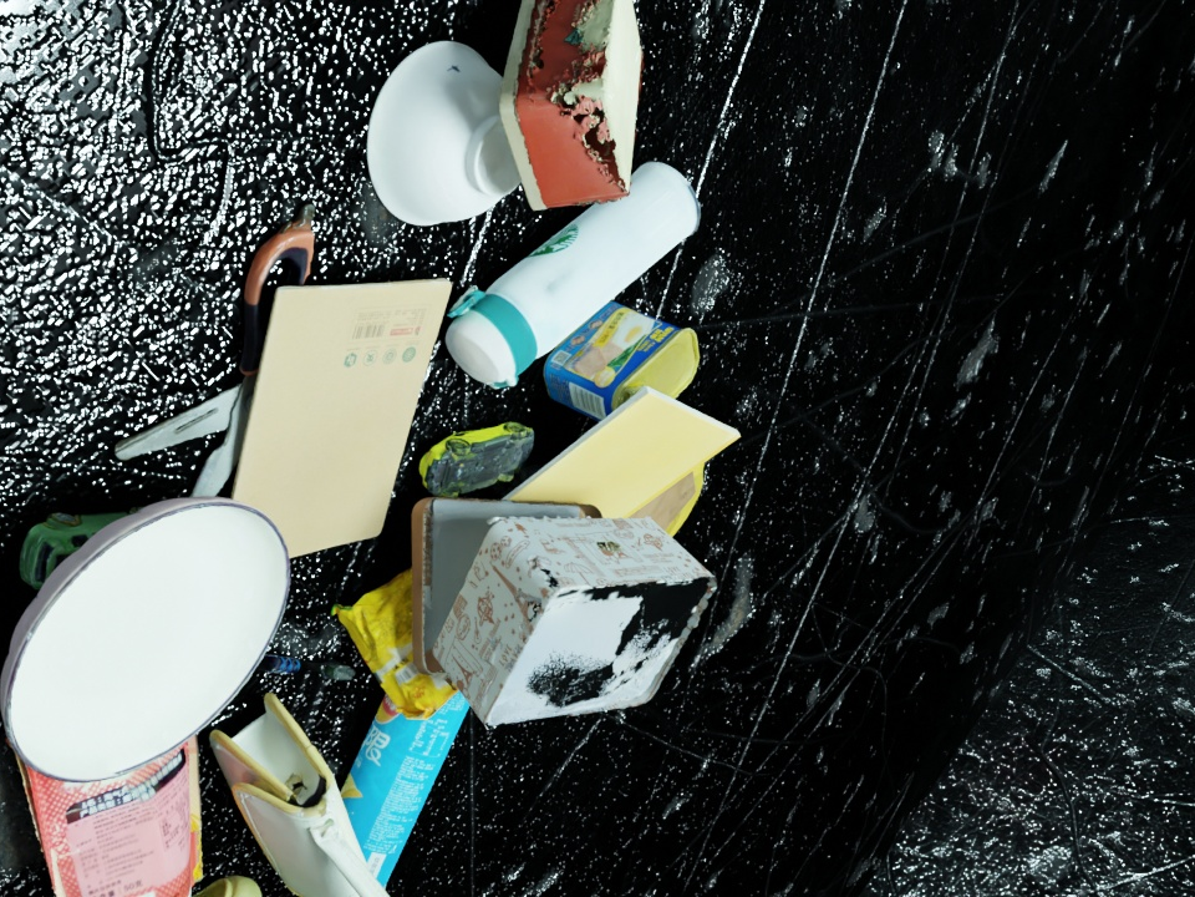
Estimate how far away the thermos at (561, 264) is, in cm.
85.4
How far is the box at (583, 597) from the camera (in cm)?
85.8
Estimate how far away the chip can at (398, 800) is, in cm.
94.8
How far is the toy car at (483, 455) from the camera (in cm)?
88.5
